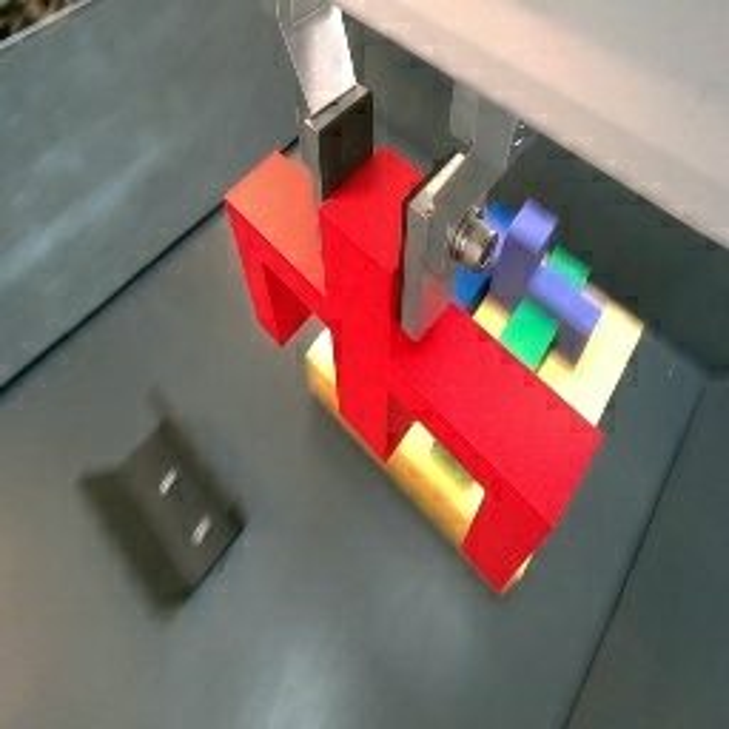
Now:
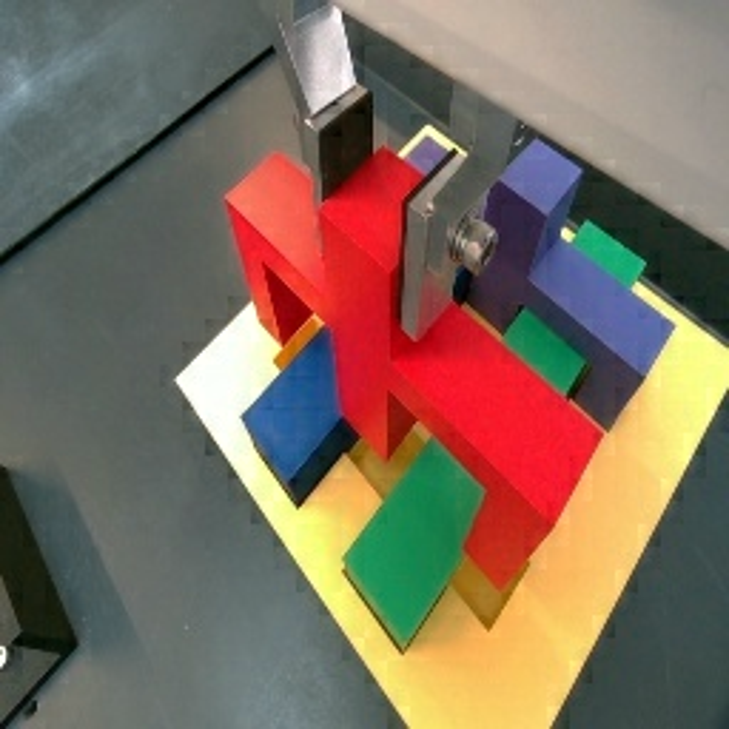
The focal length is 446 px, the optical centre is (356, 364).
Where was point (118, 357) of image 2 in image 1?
[239, 344]
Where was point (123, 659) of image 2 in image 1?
[278, 531]
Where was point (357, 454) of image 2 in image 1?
hidden
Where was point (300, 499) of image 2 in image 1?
hidden
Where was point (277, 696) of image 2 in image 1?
[381, 543]
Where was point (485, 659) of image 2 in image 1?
hidden
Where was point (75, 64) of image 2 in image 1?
[187, 134]
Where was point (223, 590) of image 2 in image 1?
[338, 487]
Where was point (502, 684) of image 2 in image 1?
hidden
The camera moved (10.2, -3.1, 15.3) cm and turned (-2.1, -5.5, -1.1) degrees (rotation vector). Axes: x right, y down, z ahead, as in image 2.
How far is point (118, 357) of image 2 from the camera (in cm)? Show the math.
Same point in image 1: (239, 344)
Lens distortion: small
Without the rotation = (239, 344) rotated by (2.1, 5.5, 1.1) degrees = (284, 326)
Disparity in x = 284 - 118 = 166 px
Pixels from centre = 284 - 356 = -72 px
Depth = (focal length · move right - pixels from centre · move ahead) / disparity = (446 · 10.2 - (-72) · 15.3) / 166 = (4549.2 - (-1101.6)) / 166 = 5650.8 / 166 = 34.0 cm
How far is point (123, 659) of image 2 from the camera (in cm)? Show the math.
Same point in image 1: (278, 531)
Lens distortion: small, but non-square pixels can throw off triangulation
Estimated depth ≈ 25.7 cm
